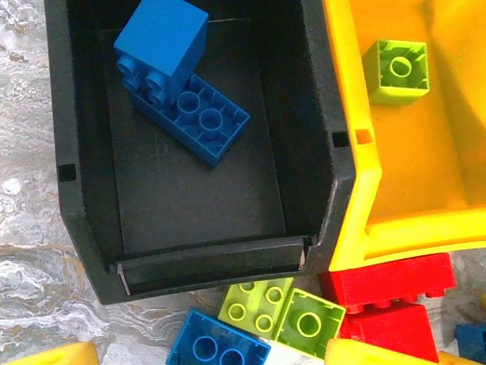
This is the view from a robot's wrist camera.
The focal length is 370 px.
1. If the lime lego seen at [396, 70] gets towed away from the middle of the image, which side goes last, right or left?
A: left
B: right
A
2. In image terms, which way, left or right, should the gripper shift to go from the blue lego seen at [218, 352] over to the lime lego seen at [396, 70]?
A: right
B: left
A
